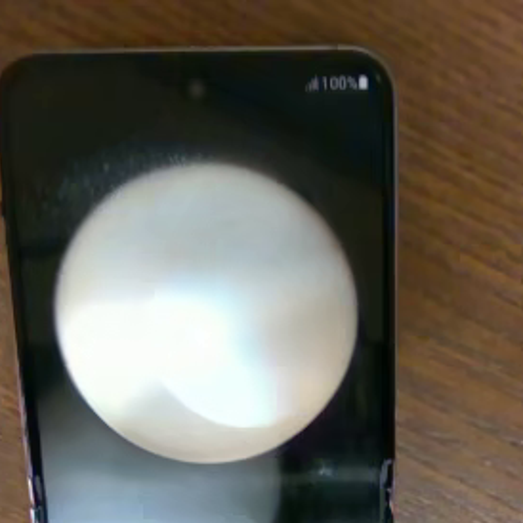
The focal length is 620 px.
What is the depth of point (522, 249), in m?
0.130
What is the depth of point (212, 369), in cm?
11.6
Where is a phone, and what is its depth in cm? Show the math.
Location: (197, 161)
Edges: (20, 367), (392, 367)
Apparent span = 392 - 20 = 372 px
Real span: about 7.1 cm
Depth = focal length * real span / apparent span = 620 * 7.1 / 372 = 11.8 cm
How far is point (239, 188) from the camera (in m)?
0.112
